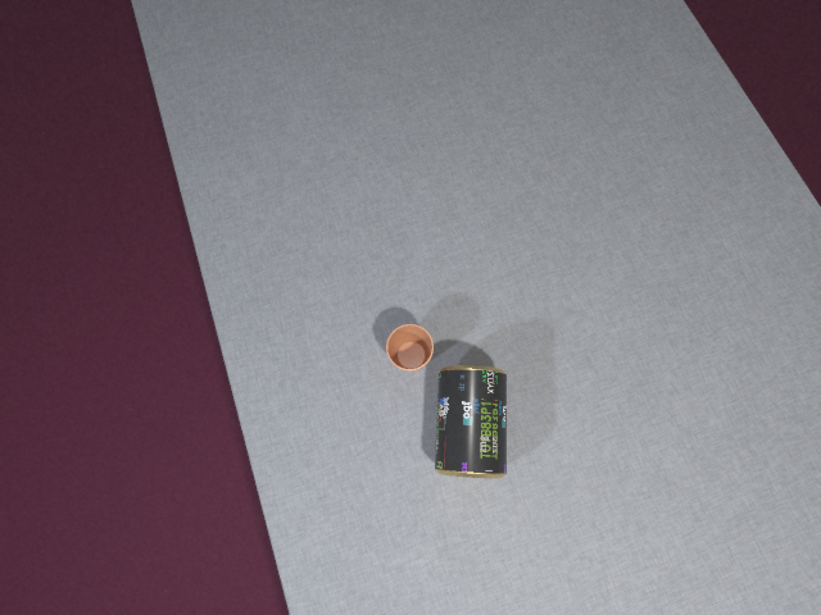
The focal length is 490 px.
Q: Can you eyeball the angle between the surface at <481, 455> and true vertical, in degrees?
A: 77
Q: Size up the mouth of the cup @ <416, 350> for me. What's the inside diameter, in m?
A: 0.048
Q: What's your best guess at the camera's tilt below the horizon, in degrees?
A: 74
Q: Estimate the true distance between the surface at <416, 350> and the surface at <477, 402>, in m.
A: 0.116
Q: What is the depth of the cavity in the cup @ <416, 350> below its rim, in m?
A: 0.049
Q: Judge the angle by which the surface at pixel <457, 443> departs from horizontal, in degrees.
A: 26
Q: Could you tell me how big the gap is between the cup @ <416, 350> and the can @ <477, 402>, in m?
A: 0.015
